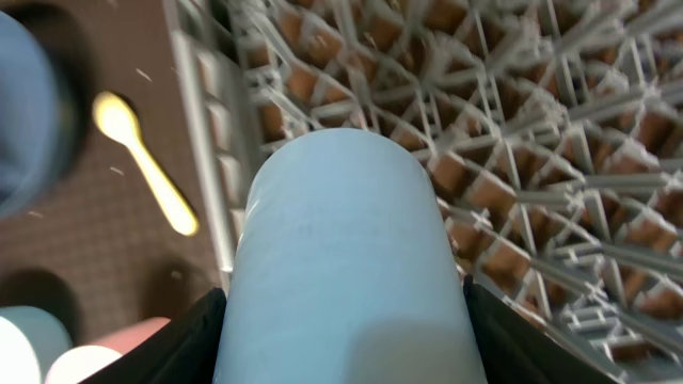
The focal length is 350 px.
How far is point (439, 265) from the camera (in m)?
0.084
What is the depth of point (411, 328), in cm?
6.9
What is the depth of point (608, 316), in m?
0.266
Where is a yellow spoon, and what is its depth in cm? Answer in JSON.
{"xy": [114, 116], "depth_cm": 33.3}
